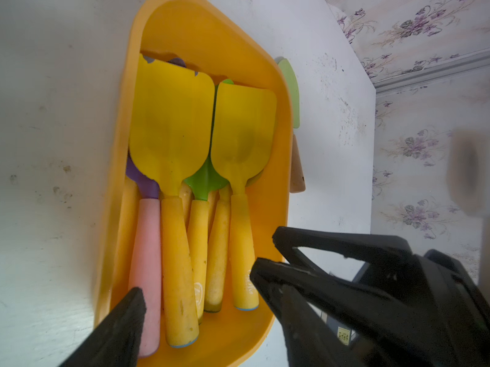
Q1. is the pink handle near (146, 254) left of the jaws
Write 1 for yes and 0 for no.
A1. 1

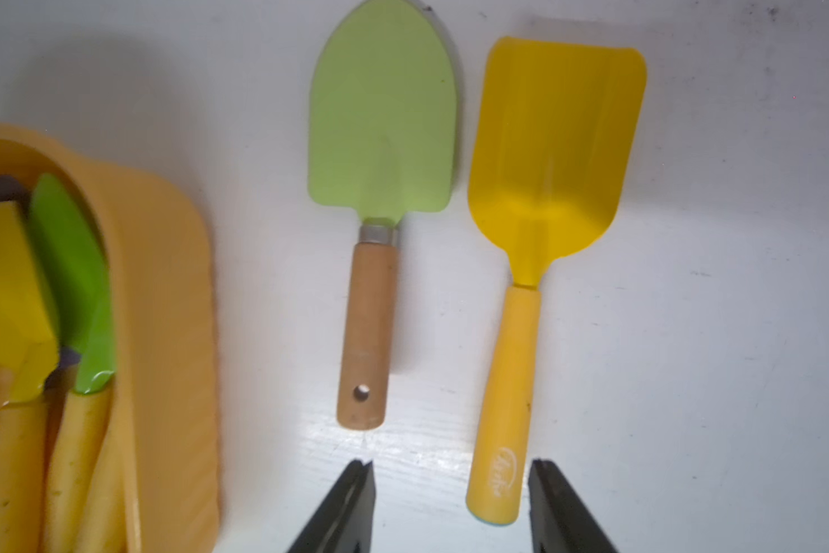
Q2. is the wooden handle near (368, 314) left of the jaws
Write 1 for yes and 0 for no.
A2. 1

